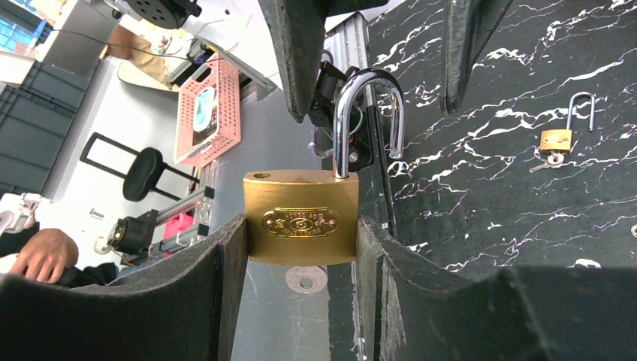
What's the distance from my viewpoint to the steel shackle at (366, 105) in mm?
619 millimetres.
dist the steel shackle at (366, 105) to the brass padlock at (300, 214) in mm?
520 millimetres.
The small padlock at (556, 140) and the brass padlock at (300, 214): which one is nearer to the camera?
The brass padlock.
Estimate how far from the lens point (618, 292) is. Measure in mm.
32 millimetres.
What is the distance between the camera and point (507, 132) in mm?
432 millimetres.
Tell me how far into the scene point (374, 289) sits, measured from the camera. Measure in mm.
109 millimetres.
Point (228, 332) is how far from the camera in mm?
114 millimetres.
